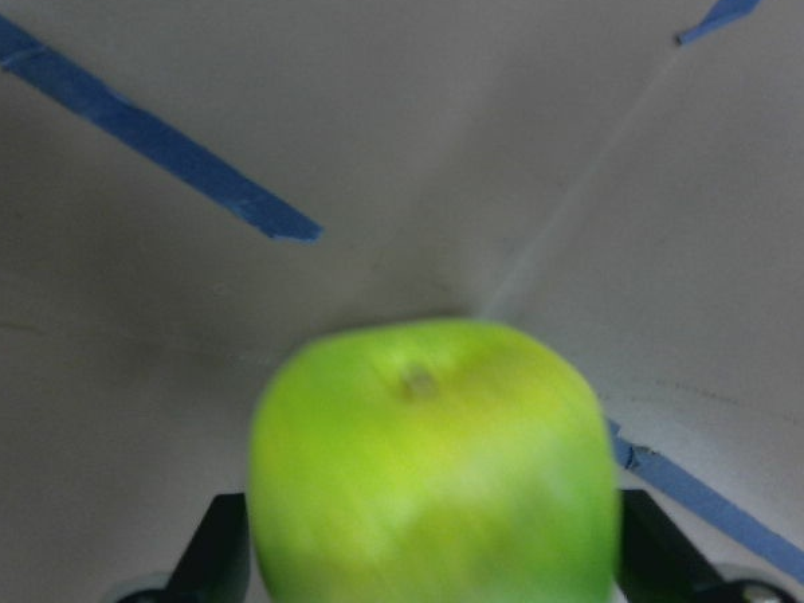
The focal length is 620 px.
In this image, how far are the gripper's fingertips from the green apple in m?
0.022 m
